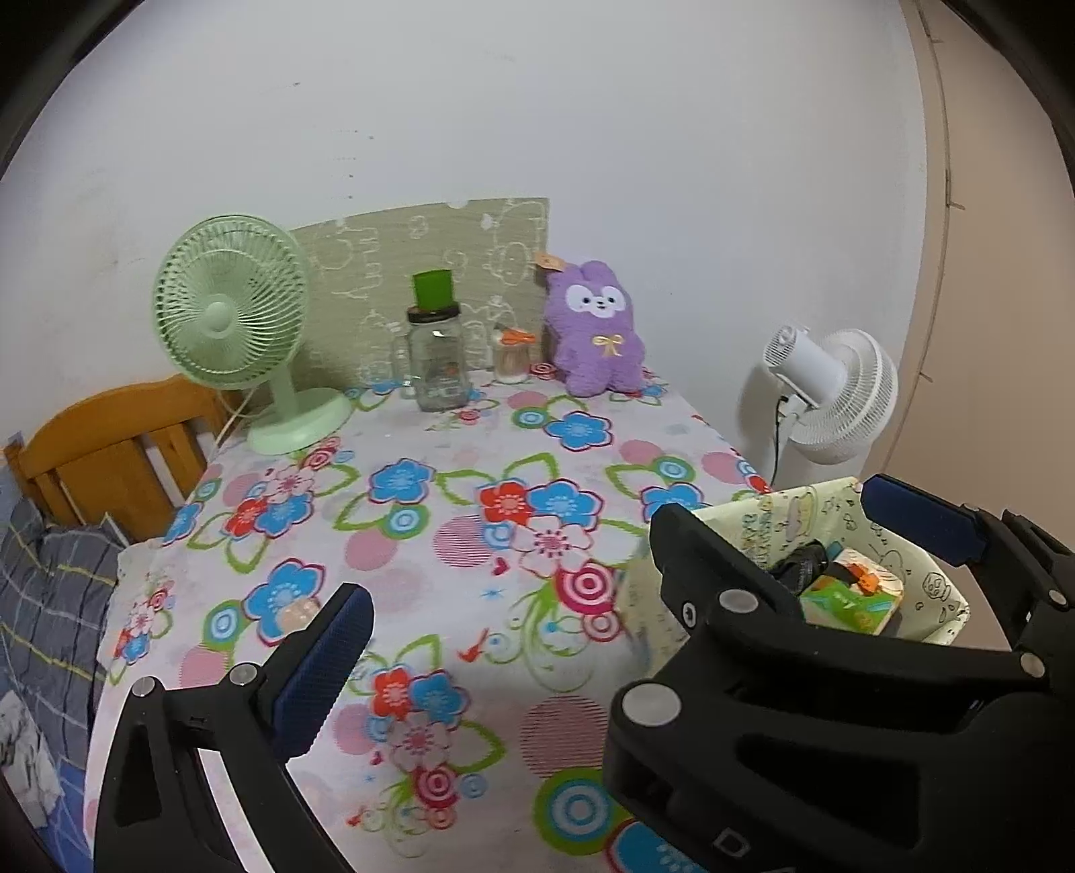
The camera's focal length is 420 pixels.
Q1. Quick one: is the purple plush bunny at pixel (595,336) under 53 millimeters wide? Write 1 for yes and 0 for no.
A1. 0

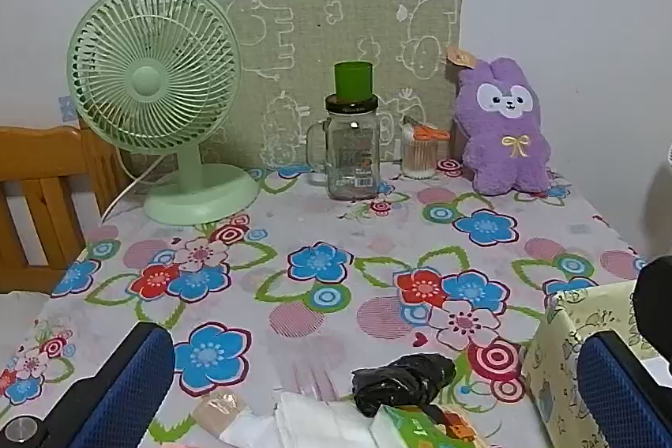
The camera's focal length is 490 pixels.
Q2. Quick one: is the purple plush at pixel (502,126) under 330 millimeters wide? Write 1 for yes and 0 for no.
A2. 1

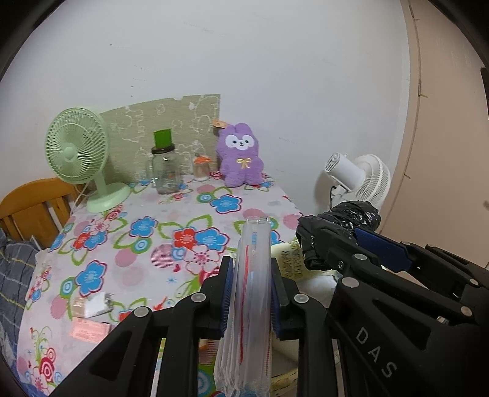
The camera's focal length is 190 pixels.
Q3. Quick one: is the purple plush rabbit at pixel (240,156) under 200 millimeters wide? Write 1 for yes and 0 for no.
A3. 1

